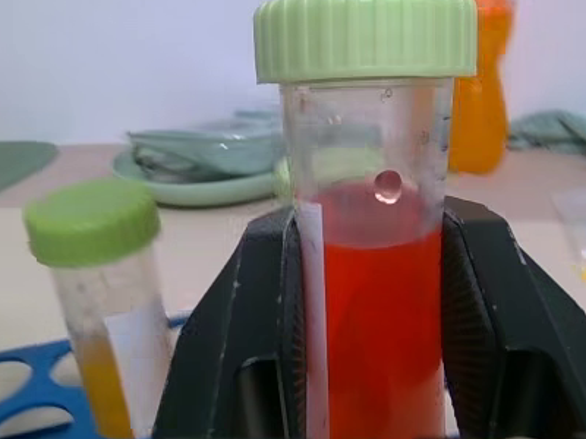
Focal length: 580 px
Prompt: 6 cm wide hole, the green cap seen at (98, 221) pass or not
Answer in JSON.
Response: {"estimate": true}

